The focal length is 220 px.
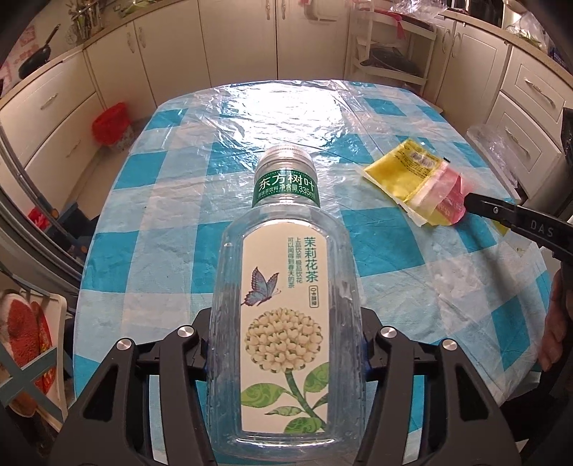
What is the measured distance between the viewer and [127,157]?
21.0cm

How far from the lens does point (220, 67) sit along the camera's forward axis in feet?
2.892

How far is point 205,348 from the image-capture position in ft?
0.242

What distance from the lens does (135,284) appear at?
0.130 m

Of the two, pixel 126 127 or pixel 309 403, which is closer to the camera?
pixel 309 403

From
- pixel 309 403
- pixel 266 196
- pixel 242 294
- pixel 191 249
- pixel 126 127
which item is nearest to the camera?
pixel 309 403

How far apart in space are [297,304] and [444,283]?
12.8 centimetres

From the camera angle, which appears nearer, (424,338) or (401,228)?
(424,338)

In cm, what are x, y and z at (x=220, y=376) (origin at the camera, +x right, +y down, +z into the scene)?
(-2.2, 4.9, 6.1)

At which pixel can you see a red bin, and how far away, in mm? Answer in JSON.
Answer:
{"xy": [110, 125], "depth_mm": 811}

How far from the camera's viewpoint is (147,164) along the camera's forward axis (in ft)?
0.663

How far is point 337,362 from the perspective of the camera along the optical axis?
0.201 ft

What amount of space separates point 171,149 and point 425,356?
0.279 metres

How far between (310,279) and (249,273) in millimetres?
22

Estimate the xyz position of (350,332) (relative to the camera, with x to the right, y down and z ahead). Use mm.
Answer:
(23, 35, 69)

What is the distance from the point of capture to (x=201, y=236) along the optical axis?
0.507 ft

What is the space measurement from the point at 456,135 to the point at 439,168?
16.9 centimetres

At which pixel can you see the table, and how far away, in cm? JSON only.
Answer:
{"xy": [168, 229], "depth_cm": 15.7}

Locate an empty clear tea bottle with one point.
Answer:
(282, 305)

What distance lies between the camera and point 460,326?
10.8 cm
